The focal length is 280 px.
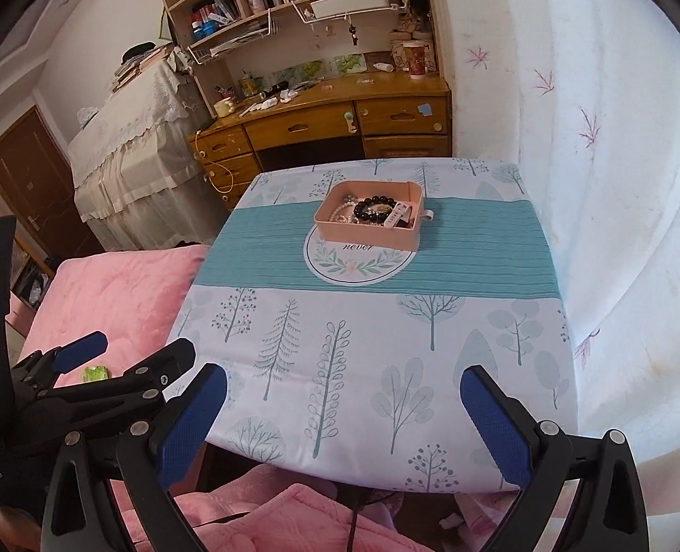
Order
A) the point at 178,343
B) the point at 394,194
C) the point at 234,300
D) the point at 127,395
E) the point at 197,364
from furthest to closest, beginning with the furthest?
the point at 394,194 → the point at 234,300 → the point at 197,364 → the point at 178,343 → the point at 127,395

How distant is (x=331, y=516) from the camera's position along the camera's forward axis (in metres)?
0.201

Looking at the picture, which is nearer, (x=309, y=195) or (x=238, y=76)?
(x=309, y=195)

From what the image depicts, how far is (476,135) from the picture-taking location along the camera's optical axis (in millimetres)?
630

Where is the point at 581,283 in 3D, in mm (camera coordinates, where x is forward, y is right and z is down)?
(276, 327, 4)

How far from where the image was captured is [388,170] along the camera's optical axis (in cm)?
62.5

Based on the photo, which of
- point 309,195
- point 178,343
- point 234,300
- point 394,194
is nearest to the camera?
point 178,343

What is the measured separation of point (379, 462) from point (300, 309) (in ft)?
0.829

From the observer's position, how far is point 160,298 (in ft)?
2.425

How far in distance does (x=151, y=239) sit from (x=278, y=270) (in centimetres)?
163.5

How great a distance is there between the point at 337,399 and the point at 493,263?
31.5 centimetres

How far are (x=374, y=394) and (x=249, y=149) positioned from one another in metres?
1.220

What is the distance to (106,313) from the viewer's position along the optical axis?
78.0 cm

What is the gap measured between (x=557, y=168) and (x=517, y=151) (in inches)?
12.35

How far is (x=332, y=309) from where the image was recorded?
41.8 cm

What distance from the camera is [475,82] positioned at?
51.7 centimetres

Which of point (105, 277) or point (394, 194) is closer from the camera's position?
point (394, 194)

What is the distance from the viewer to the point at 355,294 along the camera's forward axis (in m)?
0.427

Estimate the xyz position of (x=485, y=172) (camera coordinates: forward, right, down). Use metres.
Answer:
(0.555, 0.334, -0.243)

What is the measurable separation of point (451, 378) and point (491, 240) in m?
0.257

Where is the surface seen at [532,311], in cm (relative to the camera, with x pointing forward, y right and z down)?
(33.6, 27.9, 4.8)

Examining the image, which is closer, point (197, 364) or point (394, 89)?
point (197, 364)

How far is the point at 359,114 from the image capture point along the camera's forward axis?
3.146ft
